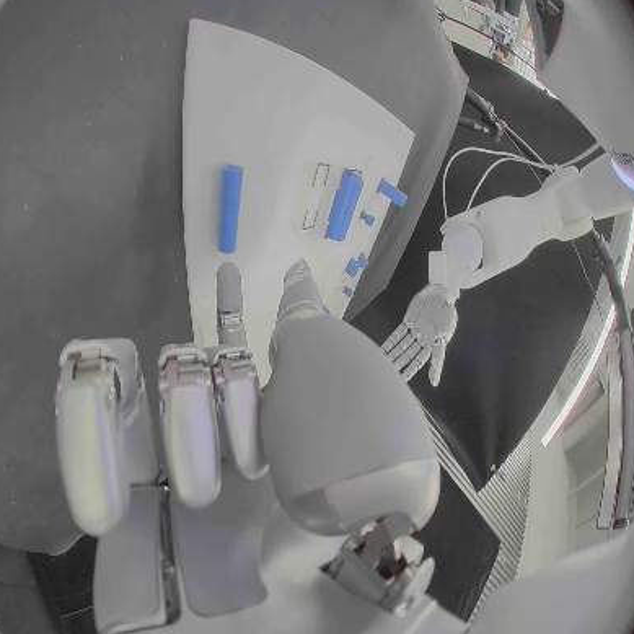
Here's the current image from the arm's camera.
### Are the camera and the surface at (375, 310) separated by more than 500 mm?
yes

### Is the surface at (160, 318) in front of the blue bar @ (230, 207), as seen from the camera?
no

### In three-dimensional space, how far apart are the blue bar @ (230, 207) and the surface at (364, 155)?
198 mm

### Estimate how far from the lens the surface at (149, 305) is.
134 mm

